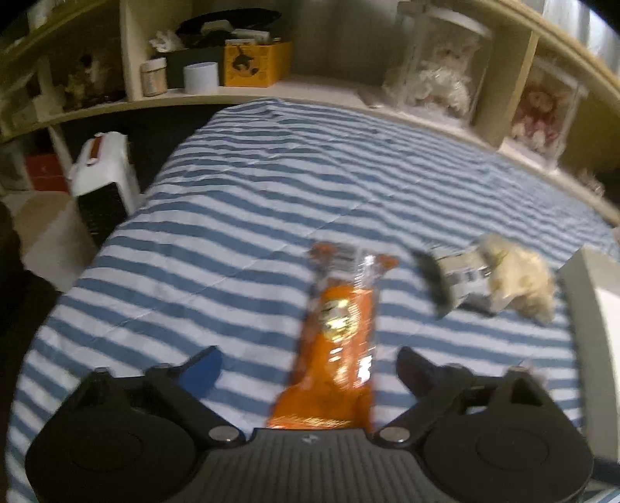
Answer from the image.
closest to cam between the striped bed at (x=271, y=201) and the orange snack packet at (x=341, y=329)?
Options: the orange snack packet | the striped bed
the orange snack packet

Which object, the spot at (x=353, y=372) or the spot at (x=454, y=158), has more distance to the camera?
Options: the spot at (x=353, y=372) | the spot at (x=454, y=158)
the spot at (x=454, y=158)

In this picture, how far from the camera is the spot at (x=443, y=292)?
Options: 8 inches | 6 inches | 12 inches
8 inches

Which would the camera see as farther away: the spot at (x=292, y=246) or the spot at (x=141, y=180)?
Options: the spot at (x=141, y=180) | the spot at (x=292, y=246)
the spot at (x=141, y=180)

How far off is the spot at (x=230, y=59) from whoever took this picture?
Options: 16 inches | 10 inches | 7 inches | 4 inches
16 inches

